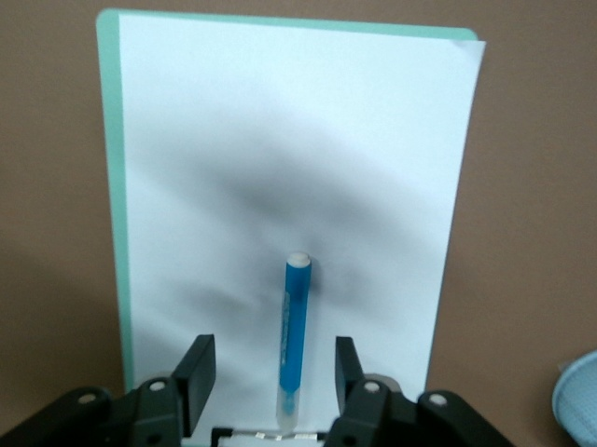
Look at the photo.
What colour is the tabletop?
The tabletop is brown.
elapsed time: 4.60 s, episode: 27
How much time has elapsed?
4.60 s
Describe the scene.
A blue marker with a whitish end lies on a white sheet of paper, which sits on top of a pale green board or sheet on a brown surface. Black gripper fingers reach in from the bottom edge on either side of the marker. Part of a light blue object with a mesh-like texture shows at the lower right.
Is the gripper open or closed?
It is open.
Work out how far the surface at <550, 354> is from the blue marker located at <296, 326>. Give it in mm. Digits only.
187
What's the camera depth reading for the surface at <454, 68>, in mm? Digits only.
212
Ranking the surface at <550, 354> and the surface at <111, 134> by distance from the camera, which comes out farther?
surface at <550, 354>
